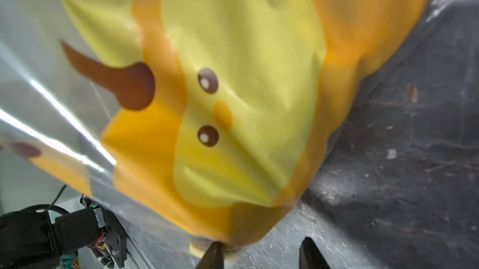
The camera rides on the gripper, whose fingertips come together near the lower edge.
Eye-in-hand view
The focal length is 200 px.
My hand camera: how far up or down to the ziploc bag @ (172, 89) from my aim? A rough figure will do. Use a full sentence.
On the wrist cam picture, the ziploc bag is away from where the fingers aim, vertically, by 75 mm up.
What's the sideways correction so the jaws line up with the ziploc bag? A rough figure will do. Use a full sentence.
For the fingers to line up with the ziploc bag, the hand should shift 27 mm to the left.
